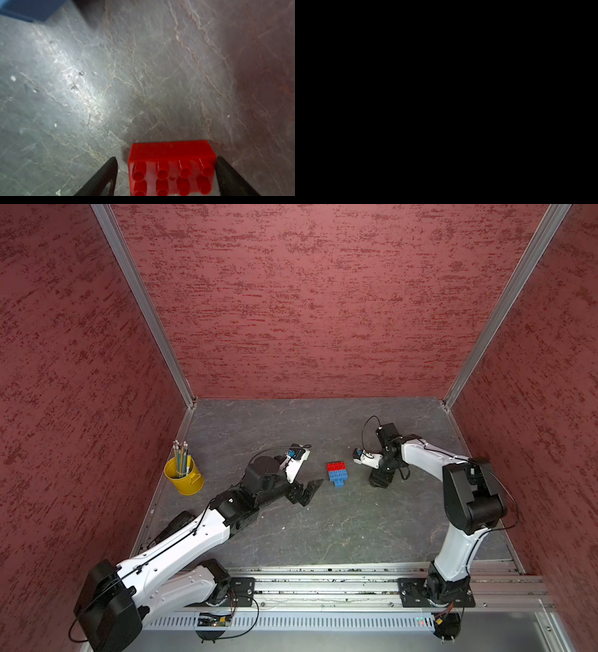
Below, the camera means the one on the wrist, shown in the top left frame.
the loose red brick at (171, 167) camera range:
3.5 inches
